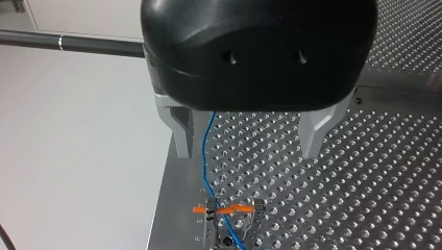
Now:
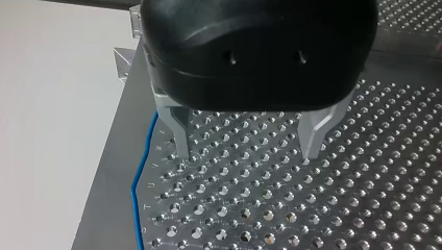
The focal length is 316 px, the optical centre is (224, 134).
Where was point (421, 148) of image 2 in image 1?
[409, 162]
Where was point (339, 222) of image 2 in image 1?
[345, 217]
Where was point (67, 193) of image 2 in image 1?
[142, 196]
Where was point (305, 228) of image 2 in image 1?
[320, 221]
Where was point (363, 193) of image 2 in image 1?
[363, 196]
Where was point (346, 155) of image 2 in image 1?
[349, 168]
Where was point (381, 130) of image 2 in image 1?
[376, 149]
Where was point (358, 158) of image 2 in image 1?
[358, 170]
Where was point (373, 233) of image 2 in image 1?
[372, 225]
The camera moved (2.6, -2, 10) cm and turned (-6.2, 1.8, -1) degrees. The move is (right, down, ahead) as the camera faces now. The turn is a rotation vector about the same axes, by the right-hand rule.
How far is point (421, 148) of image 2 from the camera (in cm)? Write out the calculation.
Same point in image 1: (409, 162)
Lens distortion: small
Corrected for the turn = (409, 162) rotated by (6.2, -1.8, 1) degrees = (395, 131)
Disparity in x = 395 - 421 = -26 px
Pixels from centre = 395 - 224 = 171 px
Depth = (focal length * move right - pixels from centre * move ahead) / disparity = (316 * 2.6 - 171 * 10) / (-26) = (821.6 - 1710) / (-26) = -888.4 / (-26) = 34.2 cm
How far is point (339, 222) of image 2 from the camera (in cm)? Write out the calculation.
Same point in image 1: (345, 217)
Lens distortion: small
Corrected for the turn = (345, 217) rotated by (6.2, -1.8, 1) degrees = (330, 183)
Disparity in y = 183 - 222 = -39 px
Pixels from centre = 183 - 134 = 49 px
Depth = (focal length * move down - pixels from centre * move ahead) / disparity = (316 * (-2) - 49 * 10) / (-39) = (-632 - 490) / (-39) = -1122 / (-39) = 28.8 cm
